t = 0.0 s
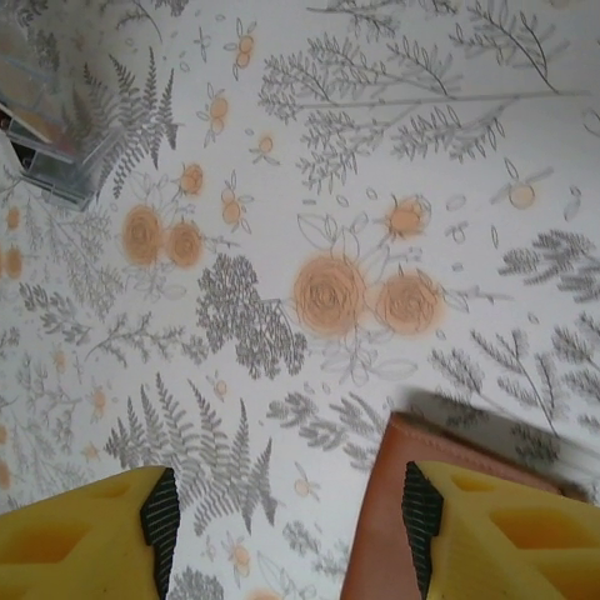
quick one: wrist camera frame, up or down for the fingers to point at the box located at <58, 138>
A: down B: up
B
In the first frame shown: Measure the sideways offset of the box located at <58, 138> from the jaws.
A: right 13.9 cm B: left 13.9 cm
B
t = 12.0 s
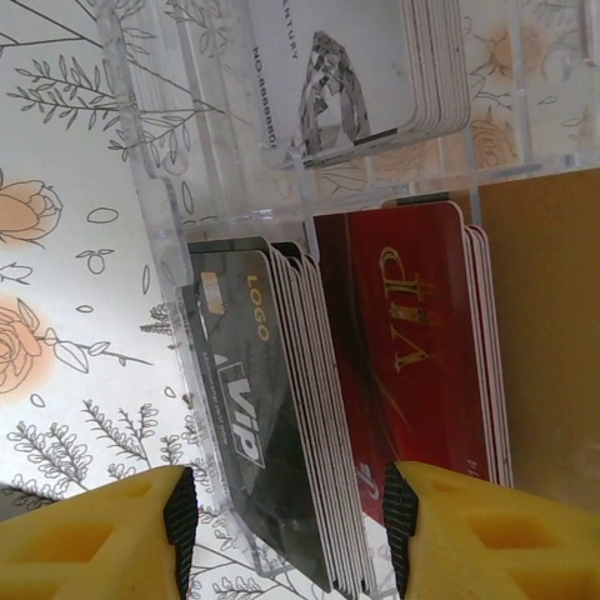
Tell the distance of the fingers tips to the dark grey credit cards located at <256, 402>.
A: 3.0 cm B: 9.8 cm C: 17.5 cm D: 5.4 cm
A
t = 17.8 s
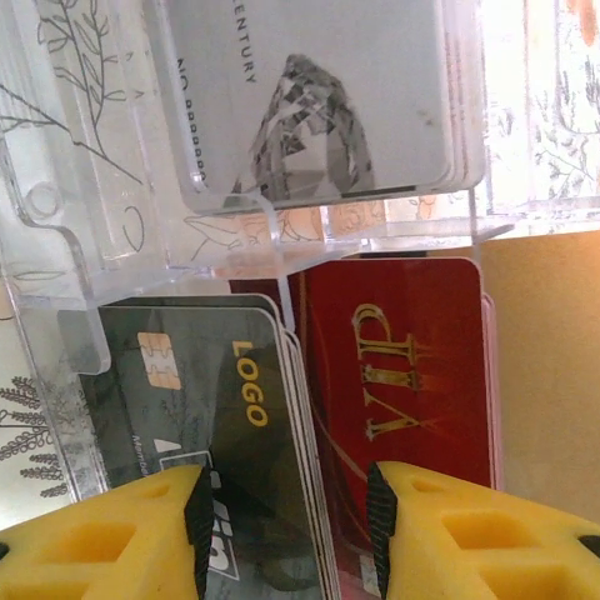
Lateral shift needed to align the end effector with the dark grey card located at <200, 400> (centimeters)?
left 1.6 cm
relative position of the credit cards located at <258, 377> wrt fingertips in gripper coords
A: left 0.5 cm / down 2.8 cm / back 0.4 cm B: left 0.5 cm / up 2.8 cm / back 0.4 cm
B
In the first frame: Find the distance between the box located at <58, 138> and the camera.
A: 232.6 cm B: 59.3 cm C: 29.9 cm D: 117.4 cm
C
